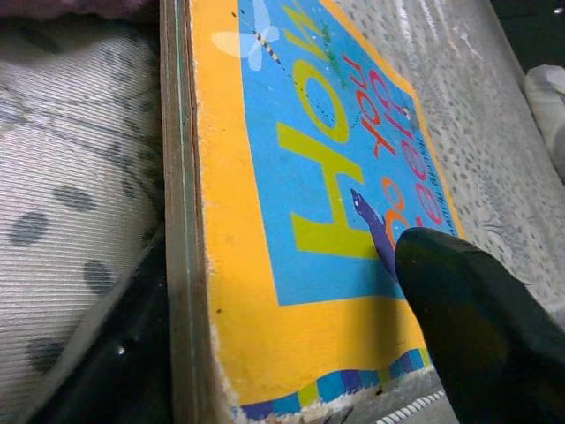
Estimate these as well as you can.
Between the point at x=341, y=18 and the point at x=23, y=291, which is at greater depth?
The point at x=341, y=18
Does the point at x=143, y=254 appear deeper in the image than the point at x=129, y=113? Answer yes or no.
No
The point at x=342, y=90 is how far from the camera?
146 mm
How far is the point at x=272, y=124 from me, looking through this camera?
97 mm
